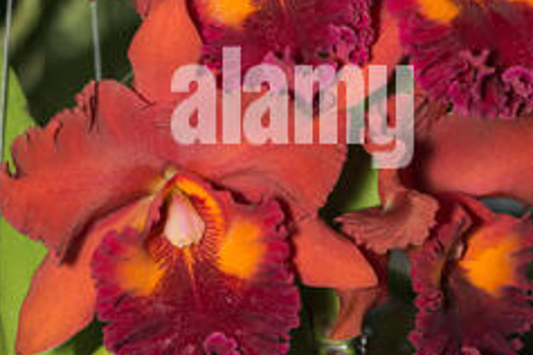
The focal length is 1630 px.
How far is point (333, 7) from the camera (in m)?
0.47
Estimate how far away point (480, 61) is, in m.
0.47
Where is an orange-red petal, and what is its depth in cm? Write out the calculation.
Pixel: (82, 165)
Opposite edges: (12, 223), (149, 111)
Span in the image = √((149 − 12)² + (223 − 111)²) = 177 px
True span ≈ 5.4 cm
Depth = focal length × true span ÷ span in the image = 1630 × 5.4 ÷ 177 = 49.7 cm
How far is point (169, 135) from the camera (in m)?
0.49
